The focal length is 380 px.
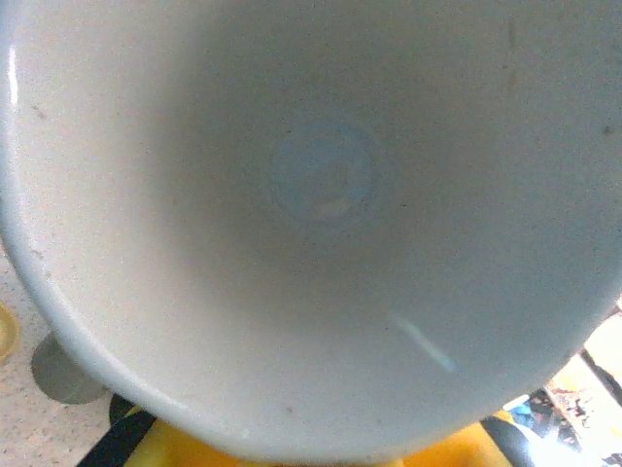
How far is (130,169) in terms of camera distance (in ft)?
0.224

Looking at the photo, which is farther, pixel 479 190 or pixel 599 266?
pixel 479 190

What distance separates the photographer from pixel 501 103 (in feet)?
0.216

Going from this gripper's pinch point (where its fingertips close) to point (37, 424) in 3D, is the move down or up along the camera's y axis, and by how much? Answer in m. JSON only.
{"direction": "down", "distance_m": 0.129}

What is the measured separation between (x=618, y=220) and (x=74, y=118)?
77 millimetres

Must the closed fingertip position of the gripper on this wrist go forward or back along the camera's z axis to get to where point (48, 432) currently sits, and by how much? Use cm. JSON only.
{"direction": "forward", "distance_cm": 22.8}

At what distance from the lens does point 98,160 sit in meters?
0.061

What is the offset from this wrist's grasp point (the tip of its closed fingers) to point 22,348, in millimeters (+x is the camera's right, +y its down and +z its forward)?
(-268, 73, 254)

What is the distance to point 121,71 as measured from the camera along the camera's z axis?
0.205ft

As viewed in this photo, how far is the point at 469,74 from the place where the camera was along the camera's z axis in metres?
0.070

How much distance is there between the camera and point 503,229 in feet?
0.214

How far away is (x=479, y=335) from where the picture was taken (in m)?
0.056

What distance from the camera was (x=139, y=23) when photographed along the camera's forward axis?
61mm

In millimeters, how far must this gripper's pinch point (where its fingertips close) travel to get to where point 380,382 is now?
39

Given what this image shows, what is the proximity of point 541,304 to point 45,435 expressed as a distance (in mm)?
404

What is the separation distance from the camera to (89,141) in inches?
2.34

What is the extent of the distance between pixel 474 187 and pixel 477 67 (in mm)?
22

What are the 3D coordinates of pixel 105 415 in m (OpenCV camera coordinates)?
(-0.200, 0.178, 0.364)

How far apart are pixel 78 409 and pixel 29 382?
0.158ft

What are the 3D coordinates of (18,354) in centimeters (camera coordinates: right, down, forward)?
(-26.6, 11.1, 34.1)

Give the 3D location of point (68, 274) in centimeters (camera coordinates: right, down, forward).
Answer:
(-3.3, 0.6, 5.0)

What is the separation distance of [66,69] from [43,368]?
378mm

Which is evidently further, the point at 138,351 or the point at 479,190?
the point at 479,190

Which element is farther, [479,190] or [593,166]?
[479,190]
